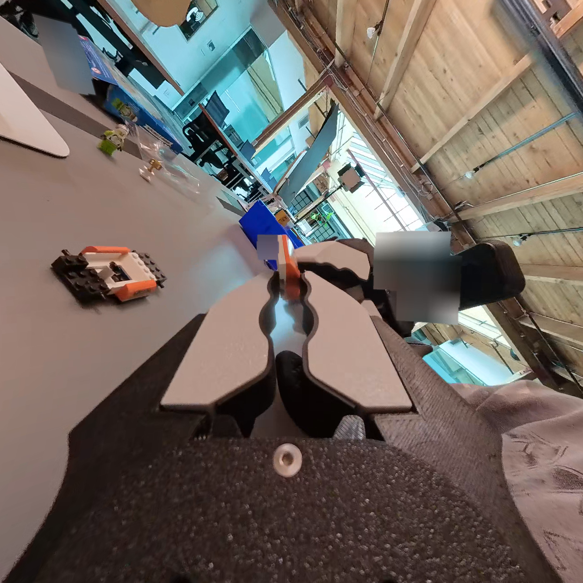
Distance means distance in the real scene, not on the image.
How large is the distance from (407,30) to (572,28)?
1.764 meters

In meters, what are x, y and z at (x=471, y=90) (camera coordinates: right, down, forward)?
(2.171, -2.420, 2.947)

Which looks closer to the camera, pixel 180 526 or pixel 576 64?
pixel 180 526

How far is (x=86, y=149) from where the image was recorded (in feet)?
0.965

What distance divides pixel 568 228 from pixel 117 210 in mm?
4559

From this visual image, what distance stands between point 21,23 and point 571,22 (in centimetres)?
360.6

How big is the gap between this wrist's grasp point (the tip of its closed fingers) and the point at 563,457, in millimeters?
311

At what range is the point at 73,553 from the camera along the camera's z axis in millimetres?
38

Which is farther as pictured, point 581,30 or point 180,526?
point 581,30

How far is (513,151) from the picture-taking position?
297.7 centimetres

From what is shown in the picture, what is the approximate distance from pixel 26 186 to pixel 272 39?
6737mm

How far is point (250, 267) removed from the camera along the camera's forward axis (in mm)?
577

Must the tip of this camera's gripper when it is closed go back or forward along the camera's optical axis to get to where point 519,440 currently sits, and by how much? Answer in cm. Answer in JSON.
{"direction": "forward", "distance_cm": 11.8}

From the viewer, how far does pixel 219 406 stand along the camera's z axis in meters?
0.063

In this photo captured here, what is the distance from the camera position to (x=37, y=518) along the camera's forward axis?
0.095 m

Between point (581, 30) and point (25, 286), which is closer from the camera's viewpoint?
point (25, 286)

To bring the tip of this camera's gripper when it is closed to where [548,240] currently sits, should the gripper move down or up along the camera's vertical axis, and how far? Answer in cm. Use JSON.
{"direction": "up", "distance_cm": 69.6}

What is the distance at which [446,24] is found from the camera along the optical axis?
2.708m

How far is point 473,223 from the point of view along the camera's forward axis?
436.4cm

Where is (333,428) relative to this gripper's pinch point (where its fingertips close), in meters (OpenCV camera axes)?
(0.056, 0.189, 0.177)

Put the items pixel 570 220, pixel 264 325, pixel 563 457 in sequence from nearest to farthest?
pixel 264 325, pixel 563 457, pixel 570 220

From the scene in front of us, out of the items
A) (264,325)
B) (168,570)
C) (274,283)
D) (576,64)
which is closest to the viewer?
(168,570)

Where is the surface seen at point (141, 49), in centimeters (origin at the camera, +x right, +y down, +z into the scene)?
(-87.2, -140.2, 141.7)

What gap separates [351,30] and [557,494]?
5.991 metres

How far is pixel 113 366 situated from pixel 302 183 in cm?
130.1

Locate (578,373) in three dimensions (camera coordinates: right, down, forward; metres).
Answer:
(4.881, 1.386, 4.159)

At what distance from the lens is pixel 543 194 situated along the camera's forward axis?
8.803 feet
